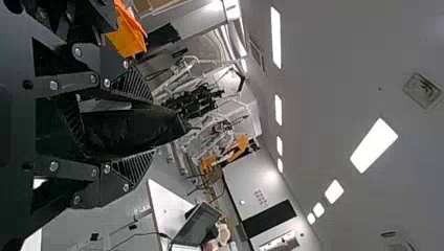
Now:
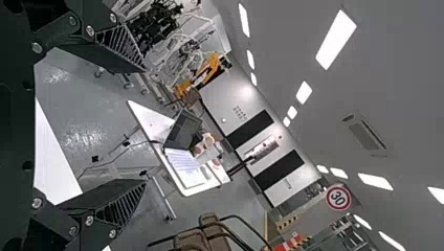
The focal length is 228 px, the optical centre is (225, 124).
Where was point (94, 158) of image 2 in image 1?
[94, 236]
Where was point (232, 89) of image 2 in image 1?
[257, 172]
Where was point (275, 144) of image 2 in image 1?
[296, 243]
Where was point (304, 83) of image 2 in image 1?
[335, 181]
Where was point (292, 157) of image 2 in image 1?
out of view
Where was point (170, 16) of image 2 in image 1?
[210, 97]
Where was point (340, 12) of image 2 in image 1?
[380, 120]
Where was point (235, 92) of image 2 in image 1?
[258, 175]
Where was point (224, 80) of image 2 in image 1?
[250, 161]
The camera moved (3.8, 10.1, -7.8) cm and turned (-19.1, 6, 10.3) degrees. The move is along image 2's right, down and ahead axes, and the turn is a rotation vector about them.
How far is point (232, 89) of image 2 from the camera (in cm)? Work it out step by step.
Match in image 1: (257, 172)
Lens distortion: small
Corrected for the turn = (257, 172) rotated by (19.1, -6, -10.3) degrees = (234, 91)
Shift in x = 234 - 232 = 2 px, too small to triangulate
Depth by eye ≈ 887.2 cm
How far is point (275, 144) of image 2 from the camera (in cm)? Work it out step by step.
Match in image 1: (296, 243)
Lens distortion: small
Corrected for the turn = (296, 243) rotated by (19.1, -6, -10.3) degrees = (276, 146)
Shift in y = 146 - 144 = 2 px, too small to triangulate
Depth by eye ≈ 919.7 cm
